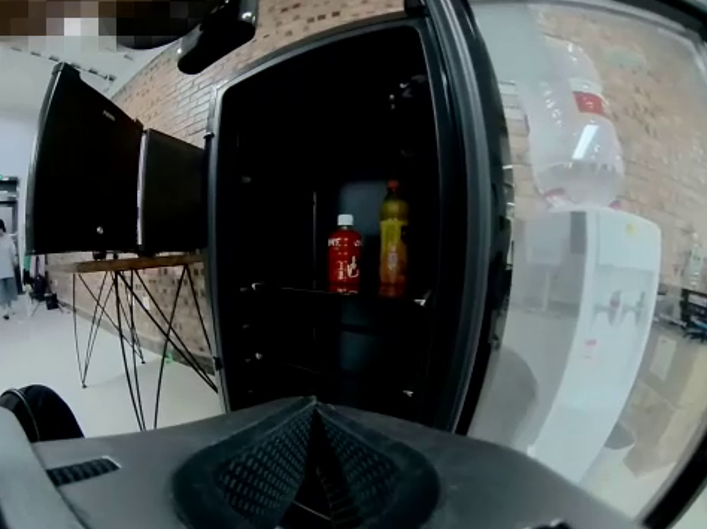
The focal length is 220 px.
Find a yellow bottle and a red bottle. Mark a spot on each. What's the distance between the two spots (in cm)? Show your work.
Yellow bottle: at (393, 240), depth ≈ 40.3 cm
Red bottle: at (345, 254), depth ≈ 41.0 cm
Offset in the image plane ≈ 9.3 cm
Depth offset = 41.0 − 40.3 = 0.7 cm
Straight-line distance = √(offset in the image plane² + depth offset²) = √(9.3² + 0.7²) = 9.3 cm
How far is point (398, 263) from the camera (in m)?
0.406
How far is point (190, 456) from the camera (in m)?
0.050
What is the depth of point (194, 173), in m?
0.870
